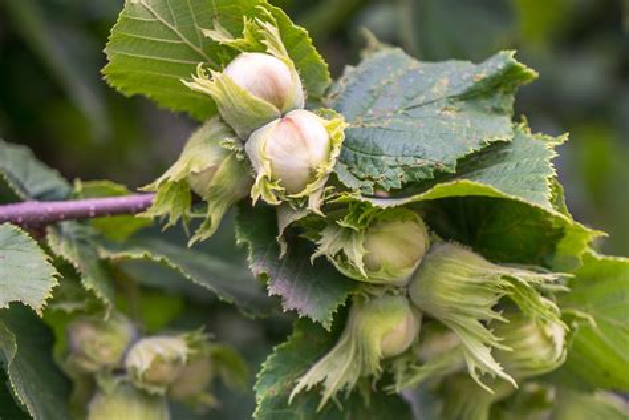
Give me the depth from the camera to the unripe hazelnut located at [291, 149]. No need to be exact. 34 cm
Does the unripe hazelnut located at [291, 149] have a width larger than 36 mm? No
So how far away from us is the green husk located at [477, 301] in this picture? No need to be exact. 34 cm
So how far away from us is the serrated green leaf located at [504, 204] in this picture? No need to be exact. 36 cm
